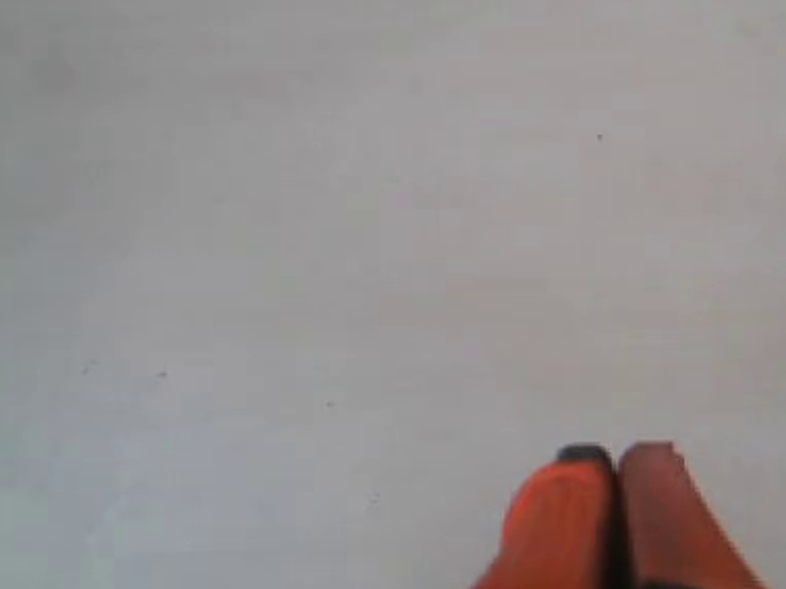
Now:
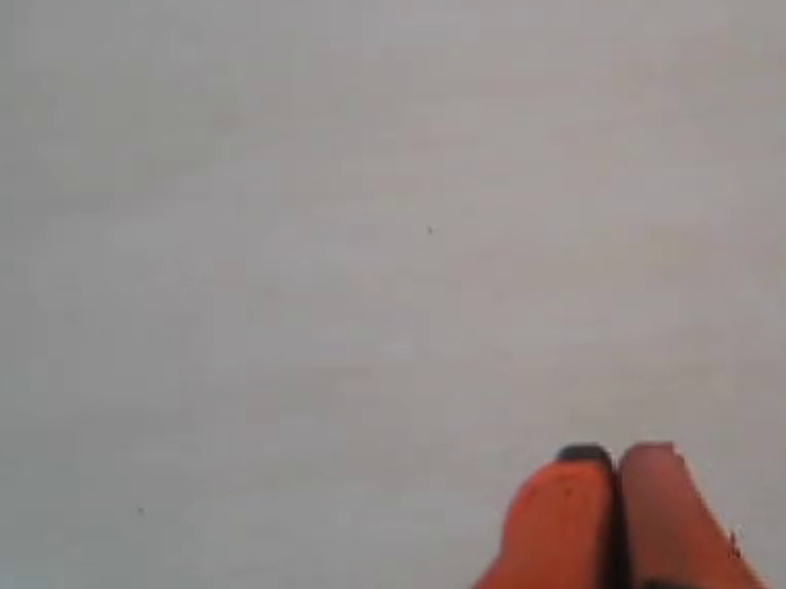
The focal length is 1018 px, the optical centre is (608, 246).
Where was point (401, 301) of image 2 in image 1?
[570, 211]
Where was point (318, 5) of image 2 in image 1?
out of view
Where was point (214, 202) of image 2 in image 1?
[396, 88]
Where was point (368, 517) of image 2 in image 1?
[530, 429]
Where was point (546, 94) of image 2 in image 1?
out of view
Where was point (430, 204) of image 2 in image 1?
[604, 103]
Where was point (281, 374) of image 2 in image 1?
[455, 277]
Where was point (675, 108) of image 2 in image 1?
out of view
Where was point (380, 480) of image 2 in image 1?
[543, 393]
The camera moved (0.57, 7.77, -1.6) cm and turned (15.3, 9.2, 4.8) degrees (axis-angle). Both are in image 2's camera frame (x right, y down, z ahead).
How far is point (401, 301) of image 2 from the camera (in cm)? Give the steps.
Same point in image 1: (570, 211)
Lens distortion: small
Corrected for the turn = (570, 211) rotated by (-15.3, -9.2, -4.8) degrees = (409, 500)
Disparity in y = 500 - 301 = 199 px
Pixels from centre = 500 - 246 = 254 px
Depth = (focal length * move down - pixels from centre * move ahead) / disparity = (1018 * 7.77 - 254 * (-1.6)) / 199 = (7909.86 - (-406.4)) / 199 = 8316.26 / 199 = 41.8 cm
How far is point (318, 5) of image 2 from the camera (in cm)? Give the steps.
Same point in image 1: out of view, so can't triangulate
Depth: about 51.3 cm
